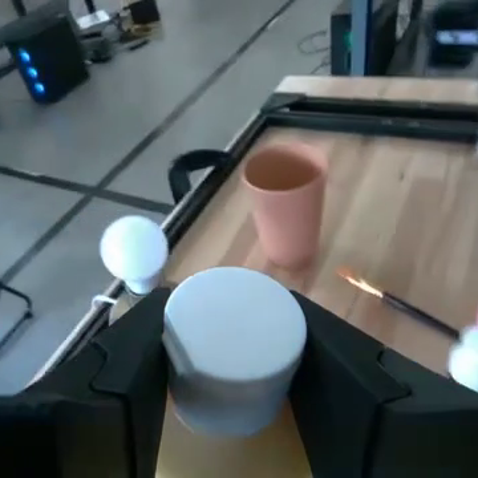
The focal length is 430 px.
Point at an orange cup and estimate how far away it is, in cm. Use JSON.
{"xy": [284, 173], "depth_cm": 46.5}
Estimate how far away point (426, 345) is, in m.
0.392
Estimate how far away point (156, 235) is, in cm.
36.9
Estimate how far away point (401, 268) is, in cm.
46.0
